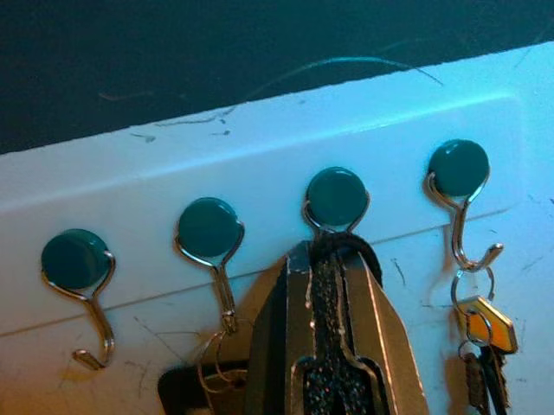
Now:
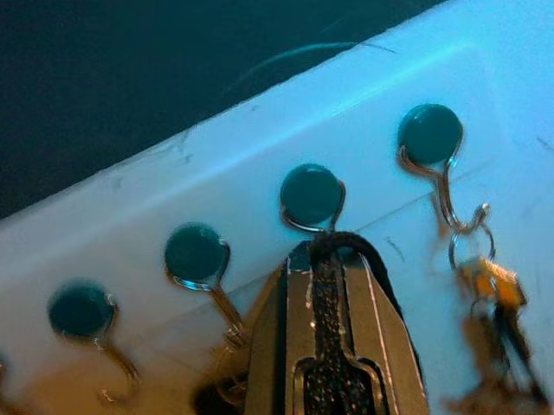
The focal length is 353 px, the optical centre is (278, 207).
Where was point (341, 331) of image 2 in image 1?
on the gripper
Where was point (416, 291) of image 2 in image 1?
[408, 320]
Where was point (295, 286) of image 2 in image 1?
on the gripper
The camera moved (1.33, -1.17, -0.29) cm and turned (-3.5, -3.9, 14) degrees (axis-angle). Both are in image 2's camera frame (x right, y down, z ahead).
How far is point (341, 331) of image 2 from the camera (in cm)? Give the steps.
Same point in image 1: it moves with the camera, so can't triangulate
Depth ≈ 7.0 cm
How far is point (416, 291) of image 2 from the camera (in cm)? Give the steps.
Same point in image 1: (408, 320)
Lens distortion: small
Without the rotation = (408, 320) rotated by (3.5, 3.9, -14) degrees = (455, 262)
Parallax in x = 455 - 416 = 39 px
Pixels from centre = 455 - 278 = 177 px
Depth = (focal length * move right - pixels from centre * move ahead) / parallax = (353 * 1.33 - 177 * (-0.29)) / 39 = (469.49 - (-51.33)) / 39 = 520.82 / 39 = 13.4 cm
